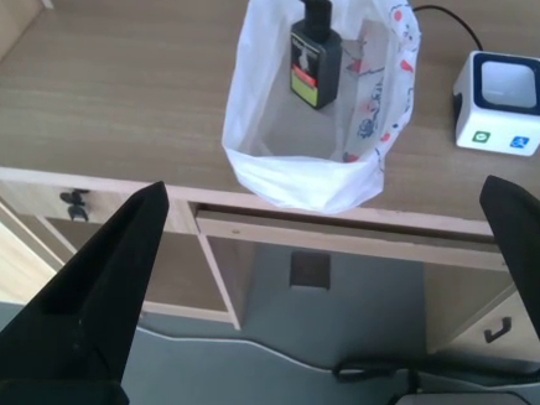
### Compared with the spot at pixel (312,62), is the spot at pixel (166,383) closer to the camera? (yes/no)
No.

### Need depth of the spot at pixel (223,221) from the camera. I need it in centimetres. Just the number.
56.0

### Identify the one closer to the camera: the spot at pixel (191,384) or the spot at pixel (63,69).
spot at pixel (63,69)

